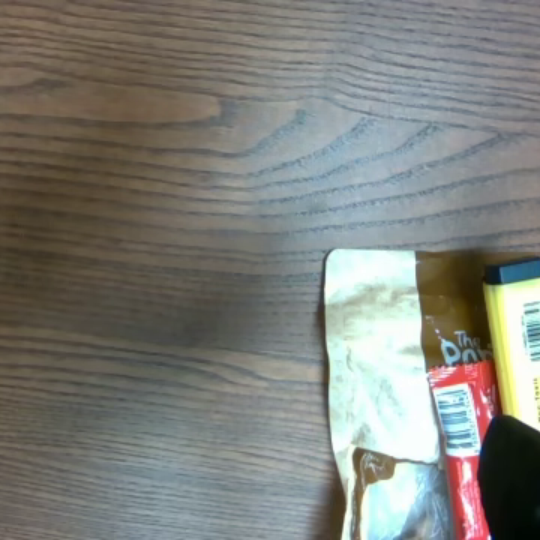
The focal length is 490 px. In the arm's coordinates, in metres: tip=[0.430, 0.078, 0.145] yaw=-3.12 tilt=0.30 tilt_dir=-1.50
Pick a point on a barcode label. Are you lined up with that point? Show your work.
Barcode label: pixel (534, 309)
Spot straight below the gripper: (212, 290)
Gap right in the image ≈ 0.135 m
Gap up in the image ≈ 0.001 m
Image right, in the arm's axes = (cos(yaw), sin(yaw)) = (cos(-3.12), sin(-3.12)) = (-1.000, -0.022)
Image up, in the arm's axes = (-sin(yaw), cos(yaw)) = (0.022, -1.000)
Move = gap right × image right + gap up × image up = 0.135 × (-1.000, -0.022) + 0.001 × (0.022, -1.000) = (-0.135, -0.004) m
Target = tip + move = (0.430, 0.078) + (-0.135, -0.004) = (0.295, 0.074) m
Length of the move = √((-0.135)² + (-0.004)²) = 0.135 m
Lined up (within 0.02 m)? 0.135 ≥ 0.02, so no
